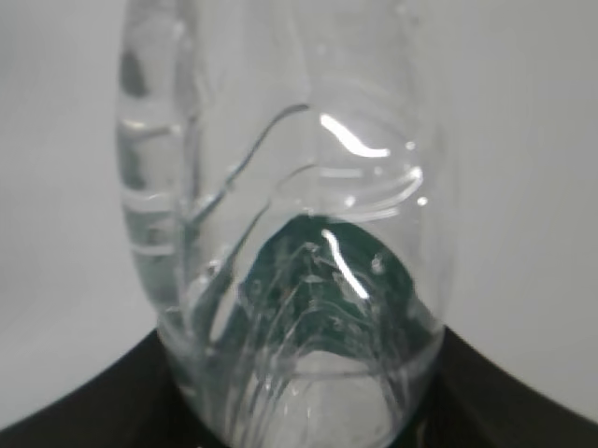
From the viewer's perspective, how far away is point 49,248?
0.261m

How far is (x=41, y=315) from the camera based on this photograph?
0.850ft

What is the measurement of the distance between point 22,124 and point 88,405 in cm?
21.0

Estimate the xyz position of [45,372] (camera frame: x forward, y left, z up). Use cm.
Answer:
(26.7, 14.7, -9.6)

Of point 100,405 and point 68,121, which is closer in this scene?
point 100,405

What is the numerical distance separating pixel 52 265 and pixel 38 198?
4.1 cm

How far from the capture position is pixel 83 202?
0.930ft

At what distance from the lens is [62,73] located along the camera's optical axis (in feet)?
0.837

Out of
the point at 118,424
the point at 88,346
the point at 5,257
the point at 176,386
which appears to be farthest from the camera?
the point at 88,346

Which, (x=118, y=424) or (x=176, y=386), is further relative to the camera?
(x=176, y=386)

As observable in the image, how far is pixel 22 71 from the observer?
230 millimetres

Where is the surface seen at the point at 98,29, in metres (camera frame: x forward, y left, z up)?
(0.279, 0.122, 0.107)

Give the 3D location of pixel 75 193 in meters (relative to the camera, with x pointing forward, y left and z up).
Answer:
(0.275, 0.135, 0.008)

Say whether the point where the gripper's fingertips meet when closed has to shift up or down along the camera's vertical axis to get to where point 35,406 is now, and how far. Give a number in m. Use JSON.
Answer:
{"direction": "down", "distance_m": 0.088}

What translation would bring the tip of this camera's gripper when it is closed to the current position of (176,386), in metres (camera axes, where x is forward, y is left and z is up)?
(-0.036, 0.022, -0.008)

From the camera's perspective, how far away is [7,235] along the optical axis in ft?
0.764

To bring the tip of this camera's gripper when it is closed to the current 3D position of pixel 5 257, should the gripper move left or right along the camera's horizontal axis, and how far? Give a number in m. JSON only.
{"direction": "left", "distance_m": 0.148}

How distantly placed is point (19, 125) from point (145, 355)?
0.198 meters

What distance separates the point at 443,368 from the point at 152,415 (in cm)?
4.8

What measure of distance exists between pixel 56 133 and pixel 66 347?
0.424ft

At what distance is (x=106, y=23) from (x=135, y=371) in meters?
0.266

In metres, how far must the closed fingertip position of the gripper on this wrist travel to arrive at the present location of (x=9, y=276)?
0.188

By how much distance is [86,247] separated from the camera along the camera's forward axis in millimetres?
290

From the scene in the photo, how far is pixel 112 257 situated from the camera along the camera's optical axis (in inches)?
12.42

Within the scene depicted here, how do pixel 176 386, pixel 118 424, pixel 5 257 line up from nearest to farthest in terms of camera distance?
pixel 118 424
pixel 176 386
pixel 5 257

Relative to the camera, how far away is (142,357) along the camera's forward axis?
0.084 meters

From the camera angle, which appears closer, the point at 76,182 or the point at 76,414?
the point at 76,414
